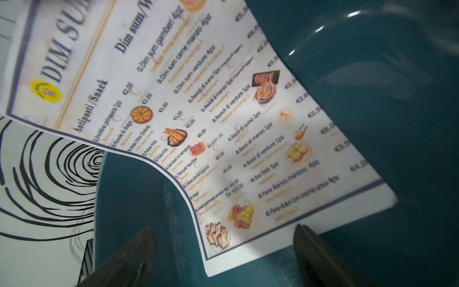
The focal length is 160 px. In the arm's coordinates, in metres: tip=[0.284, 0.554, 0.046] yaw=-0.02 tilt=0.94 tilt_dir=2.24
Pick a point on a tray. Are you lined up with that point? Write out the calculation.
Tray: at (372, 99)
Going straight down, the gripper lands at: (250, 225)
Gap right in the image ≈ 0.074 m
Gap up in the image ≈ 0.066 m
Image right, in the arm's axes = (cos(yaw), sin(yaw)) = (cos(-0.02), sin(-0.02)) = (1.000, -0.020)
Image up, in the arm's axes = (-sin(yaw), cos(yaw)) = (0.020, 1.000)
Move = gap right × image right + gap up × image up = 0.074 × (1.000, -0.020) + 0.066 × (0.020, 1.000) = (0.075, 0.065) m
New position = tip + move = (0.284, 0.554) + (0.075, 0.065) = (0.359, 0.619) m
Length of the move = √(0.075² + 0.065²) = 0.099 m
Lined up (within 0.02 m)? 0.099 ≥ 0.02, so no
